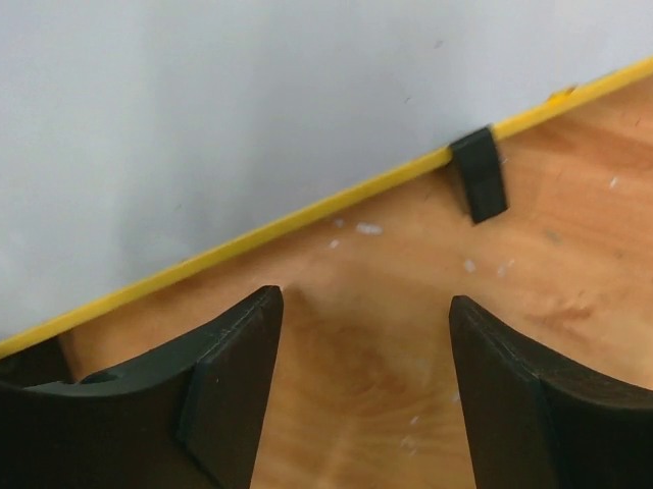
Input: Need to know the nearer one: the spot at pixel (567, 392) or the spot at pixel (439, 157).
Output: The spot at pixel (567, 392)
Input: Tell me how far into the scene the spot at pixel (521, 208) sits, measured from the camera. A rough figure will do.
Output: Roughly 0.15 m
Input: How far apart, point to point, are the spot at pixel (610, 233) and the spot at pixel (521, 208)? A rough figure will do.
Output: Roughly 0.03 m
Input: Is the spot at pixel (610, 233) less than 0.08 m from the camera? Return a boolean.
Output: False
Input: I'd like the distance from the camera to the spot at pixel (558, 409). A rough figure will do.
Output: Roughly 0.06 m
